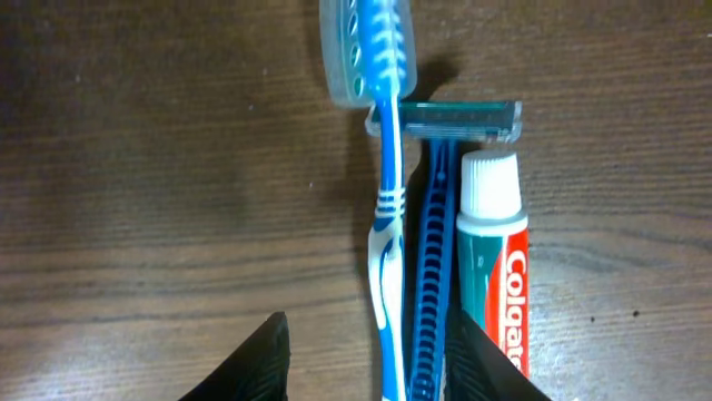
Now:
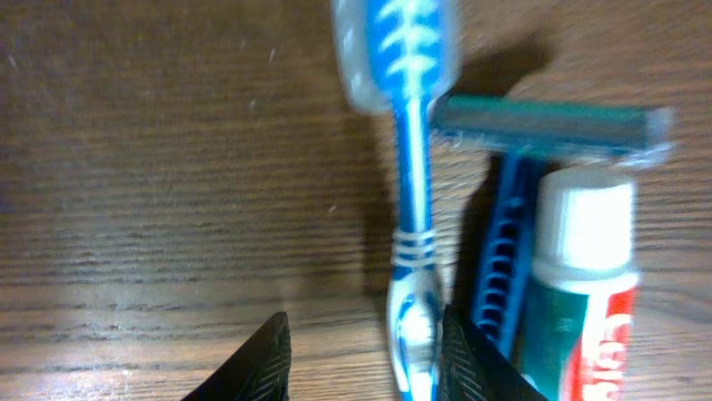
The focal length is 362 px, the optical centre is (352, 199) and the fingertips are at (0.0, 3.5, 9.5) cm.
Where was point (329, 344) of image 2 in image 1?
[314, 294]
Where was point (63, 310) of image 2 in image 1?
[102, 269]
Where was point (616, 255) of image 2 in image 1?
[511, 207]
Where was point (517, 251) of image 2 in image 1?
[445, 212]
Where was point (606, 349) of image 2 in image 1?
[510, 279]
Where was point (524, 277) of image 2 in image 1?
[451, 231]
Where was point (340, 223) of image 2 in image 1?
[318, 196]
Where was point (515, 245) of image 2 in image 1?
[443, 208]
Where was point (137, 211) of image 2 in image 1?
[163, 189]
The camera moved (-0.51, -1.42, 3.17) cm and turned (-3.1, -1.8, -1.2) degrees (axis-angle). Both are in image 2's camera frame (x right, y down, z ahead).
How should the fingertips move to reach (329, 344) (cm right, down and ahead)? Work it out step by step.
Same point in image 1: (314, 294)
Lens distortion: small
With the camera's turn undone = (314, 294) rotated by (3.1, 1.8, 1.2) degrees = (324, 272)
Parallax in y = 272 - 344 = -72 px
Pixels from centre = 272 - 199 = 73 px
Depth = (focal length * move down - pixels from centre * move ahead) / parallax = (362 * (-1.42) - 73 * 3.17) / (-72) = (-514.04 - 231.41) / (-72) = -745.45 / (-72) = 10.4 cm
Right of the camera = (x - centre x) * depth / focal length = (329 - 352) * 10.4 / 362 = -0.7 cm
Down from the camera = (y - centre y) * depth / focal length = (344 - 199) * 10.4 / 362 = 4.2 cm
From the fingertips = (right, down, depth) - fingertips = (-0.7, 4.2, 10.4) - (0.0, 3.5, 9.5) = (-0.7, 0.7, 0.9) cm
Between the fingers? yes
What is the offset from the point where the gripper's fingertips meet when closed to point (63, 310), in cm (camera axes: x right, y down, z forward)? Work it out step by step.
Same point in image 1: (102, 269)
Lens distortion: small
With the camera's turn undone = (102, 269) rotated by (3.1, 1.8, 1.2) degrees = (119, 243)
Parallax in y = 243 - 310 = -67 px
Pixels from centre = 243 - 199 = 44 px
Depth = (focal length * move down - pixels from centre * move ahead) / parallax = (362 * (-1.42) - 44 * 3.17) / (-67) = (-514.04 - 139.48) / (-67) = -653.52 / (-67) = 9.8 cm
Right of the camera = (x - centre x) * depth / focal length = (63 - 352) * 9.8 / 362 = -7.8 cm
Down from the camera = (y - centre y) * depth / focal length = (310 - 199) * 9.8 / 362 = 3.0 cm
From the fingertips = (right, down, depth) - fingertips = (-7.8, 3.0, 9.8) - (0.0, 3.5, 9.5) = (-7.8, -0.5, 0.3) cm
Between the fingers? no
